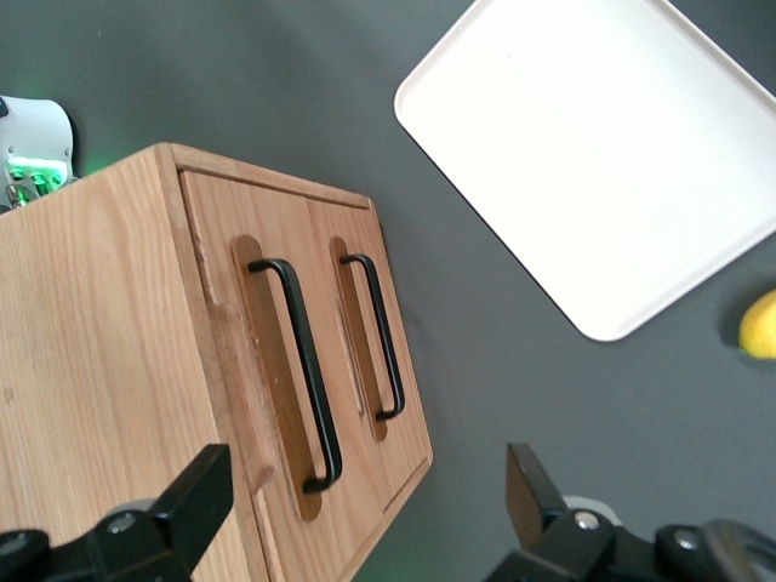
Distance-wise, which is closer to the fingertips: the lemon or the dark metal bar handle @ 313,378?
the dark metal bar handle

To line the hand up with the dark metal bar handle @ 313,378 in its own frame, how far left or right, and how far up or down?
48 mm to the left and 31 mm down

